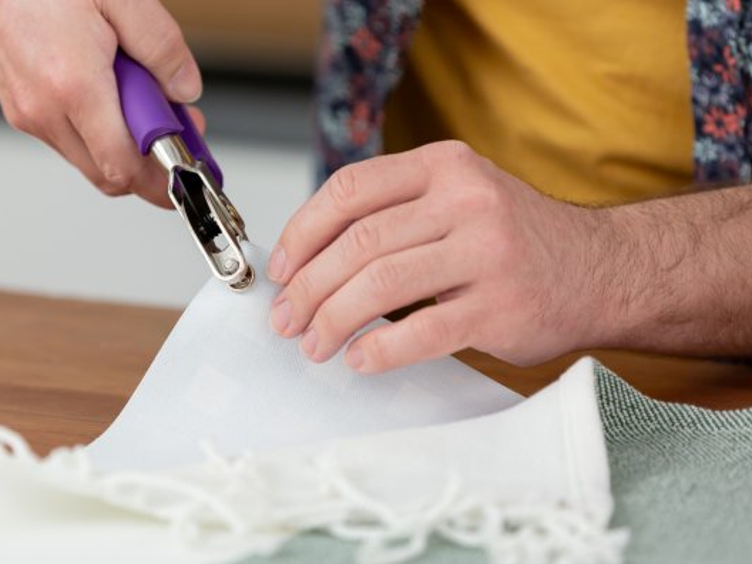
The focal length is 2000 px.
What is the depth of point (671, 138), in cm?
109.5
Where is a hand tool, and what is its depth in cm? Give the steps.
Location: (185, 170)
Endpoints: (120, 50), (248, 284)
Size in pixels = sqrt((248 - 120)^2 + (284 - 50)^2) = 267 px
True size ≈ 11.0 cm
Depth = focal length * true size / size in pixels = 2000 * 11.0 / 267 = 82.4 cm
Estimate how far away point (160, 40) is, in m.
0.872
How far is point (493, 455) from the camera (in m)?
0.710
